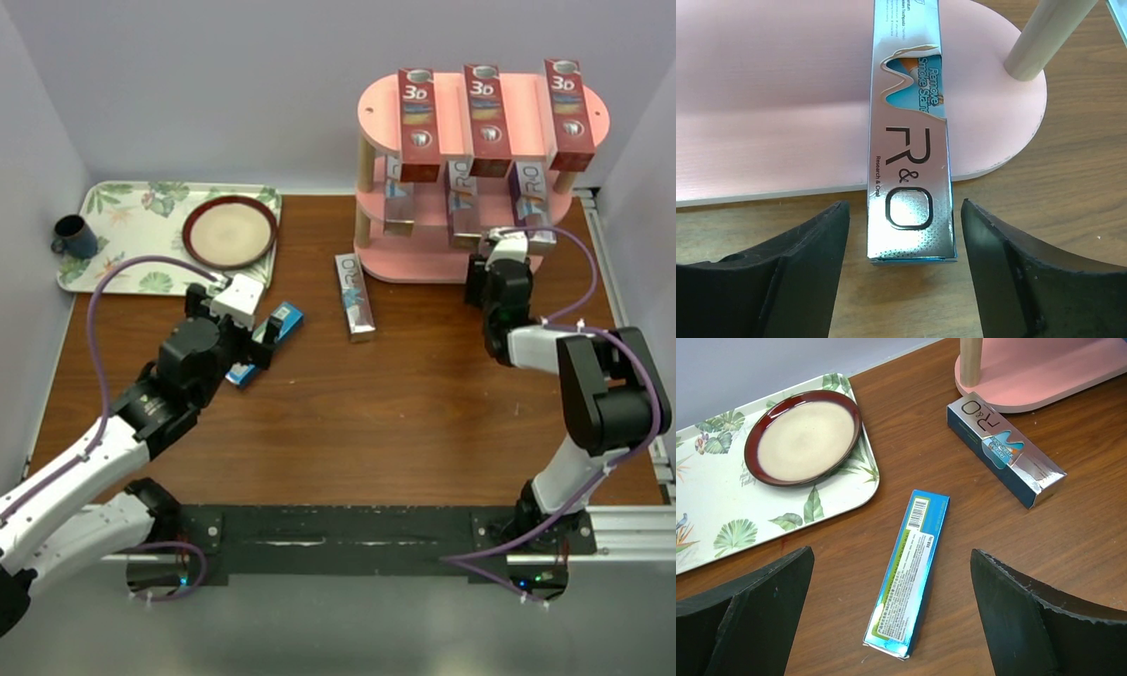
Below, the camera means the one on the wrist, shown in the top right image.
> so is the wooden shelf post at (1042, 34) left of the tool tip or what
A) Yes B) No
B
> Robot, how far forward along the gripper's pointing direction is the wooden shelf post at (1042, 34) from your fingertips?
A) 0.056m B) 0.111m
B
